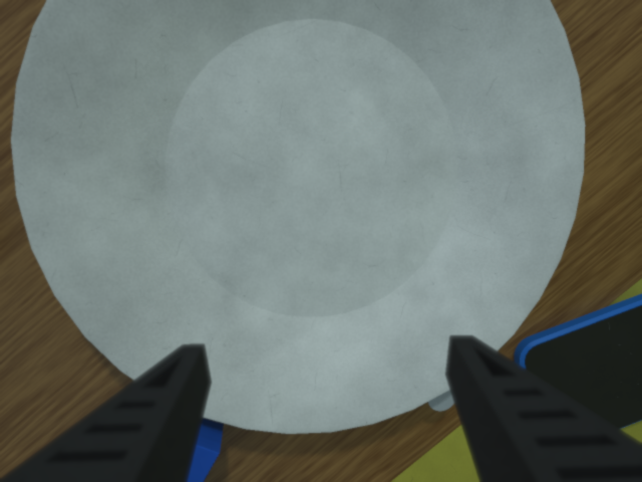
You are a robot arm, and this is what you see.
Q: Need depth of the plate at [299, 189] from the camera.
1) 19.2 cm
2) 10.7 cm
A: 1
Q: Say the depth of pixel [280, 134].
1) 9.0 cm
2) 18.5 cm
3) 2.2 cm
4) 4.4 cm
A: 2
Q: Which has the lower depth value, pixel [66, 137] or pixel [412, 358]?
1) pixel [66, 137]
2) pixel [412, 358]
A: 1
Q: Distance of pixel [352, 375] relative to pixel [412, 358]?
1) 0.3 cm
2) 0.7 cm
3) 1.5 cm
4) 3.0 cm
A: 4
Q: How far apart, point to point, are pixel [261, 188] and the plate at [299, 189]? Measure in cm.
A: 1.7 cm
